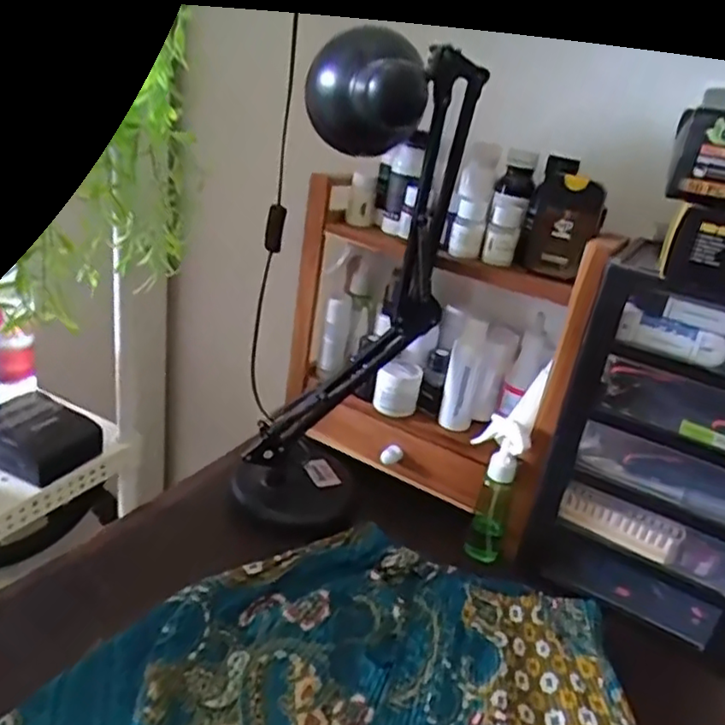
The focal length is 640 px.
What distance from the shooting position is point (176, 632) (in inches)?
20.55

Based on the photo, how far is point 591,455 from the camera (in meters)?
0.618

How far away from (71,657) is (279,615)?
0.595ft

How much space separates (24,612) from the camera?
539 millimetres

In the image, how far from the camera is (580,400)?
0.582 m

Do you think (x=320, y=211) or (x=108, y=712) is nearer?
(x=108, y=712)

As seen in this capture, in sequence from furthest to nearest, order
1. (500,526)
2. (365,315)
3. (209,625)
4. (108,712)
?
1. (365,315)
2. (500,526)
3. (209,625)
4. (108,712)

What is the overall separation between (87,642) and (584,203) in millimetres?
587

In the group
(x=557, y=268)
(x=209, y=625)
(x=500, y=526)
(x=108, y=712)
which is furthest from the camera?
(x=500, y=526)

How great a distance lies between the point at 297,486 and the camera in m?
0.707

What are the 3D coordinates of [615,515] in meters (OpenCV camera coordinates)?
(0.246, 0.148, 0.624)

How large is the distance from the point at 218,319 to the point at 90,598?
0.511 metres

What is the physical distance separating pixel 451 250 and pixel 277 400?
11.79 inches

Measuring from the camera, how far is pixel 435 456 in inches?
28.23

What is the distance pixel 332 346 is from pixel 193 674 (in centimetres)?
37.1

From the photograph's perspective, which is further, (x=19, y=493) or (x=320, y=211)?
(x=320, y=211)

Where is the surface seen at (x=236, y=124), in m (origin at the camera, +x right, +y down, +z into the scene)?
(-0.160, -0.302, 0.817)

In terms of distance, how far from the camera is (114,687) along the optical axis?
497 millimetres

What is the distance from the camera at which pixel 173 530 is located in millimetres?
665

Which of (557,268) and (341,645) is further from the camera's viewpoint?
(557,268)

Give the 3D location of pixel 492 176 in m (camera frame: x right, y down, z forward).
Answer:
(0.130, -0.187, 0.646)

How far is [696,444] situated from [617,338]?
0.113 meters

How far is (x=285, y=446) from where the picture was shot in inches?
27.66
